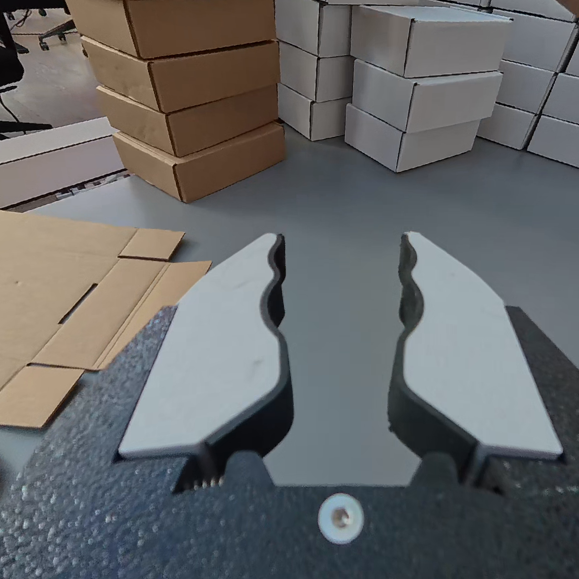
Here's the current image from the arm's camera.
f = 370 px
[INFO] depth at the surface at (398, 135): 40.8 centimetres
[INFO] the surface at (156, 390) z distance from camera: 7.6 centimetres
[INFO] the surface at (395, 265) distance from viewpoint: 31.8 centimetres
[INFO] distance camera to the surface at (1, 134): 183.2 centimetres
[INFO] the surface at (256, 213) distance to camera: 37.8 centimetres
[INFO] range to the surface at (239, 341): 8.4 centimetres
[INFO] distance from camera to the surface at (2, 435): 22.9 centimetres
